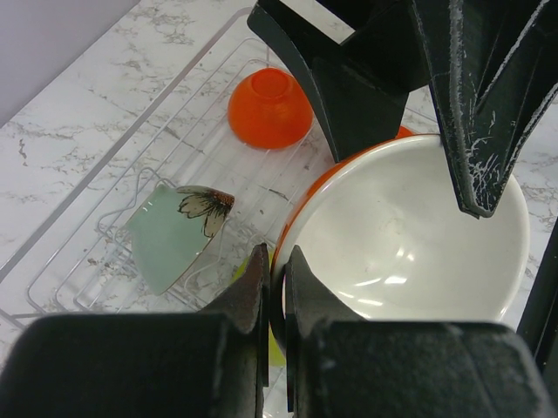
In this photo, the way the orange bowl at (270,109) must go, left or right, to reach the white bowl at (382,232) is right.
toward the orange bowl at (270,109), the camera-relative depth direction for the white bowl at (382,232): farther
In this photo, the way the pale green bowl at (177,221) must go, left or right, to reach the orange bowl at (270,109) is right.
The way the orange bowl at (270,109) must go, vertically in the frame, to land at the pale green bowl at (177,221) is down.
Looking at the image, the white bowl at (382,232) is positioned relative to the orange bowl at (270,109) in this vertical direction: down.
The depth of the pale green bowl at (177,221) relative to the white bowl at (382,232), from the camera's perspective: farther.
